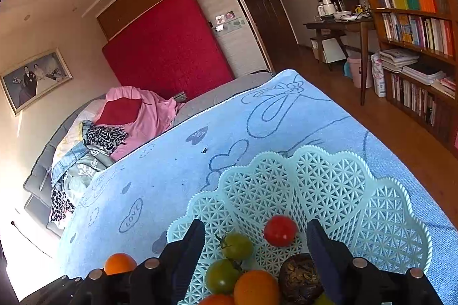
Q: Grasp planning: width of the red tomato at [281, 229]? (in m)
A: 0.026 meters
Q: Camera-to-pale blue lattice basket range? (in m)
A: 0.133 meters
Q: Depth to the red tomato at [281, 229], please. (in m)
A: 0.167 meters
